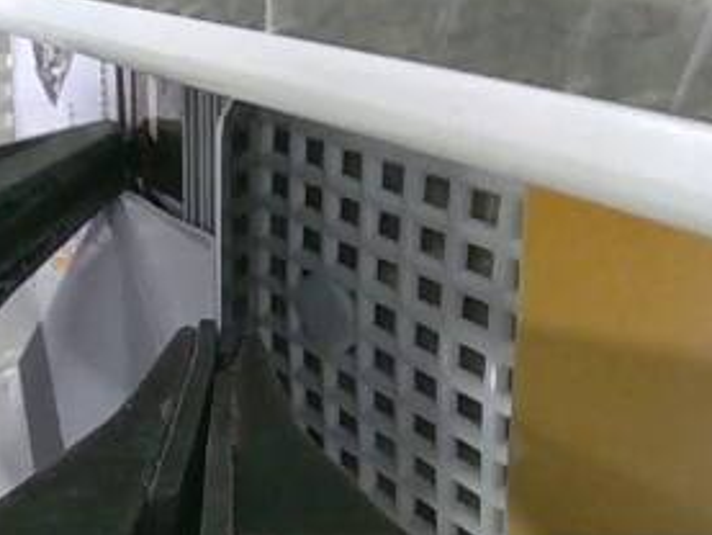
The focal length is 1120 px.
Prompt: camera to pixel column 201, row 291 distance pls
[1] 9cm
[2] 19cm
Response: [2]

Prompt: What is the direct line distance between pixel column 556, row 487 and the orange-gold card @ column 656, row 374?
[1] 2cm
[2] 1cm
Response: [1]

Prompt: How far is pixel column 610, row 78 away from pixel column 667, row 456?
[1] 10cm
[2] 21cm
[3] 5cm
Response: [3]

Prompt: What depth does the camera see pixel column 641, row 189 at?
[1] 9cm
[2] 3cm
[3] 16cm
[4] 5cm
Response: [1]

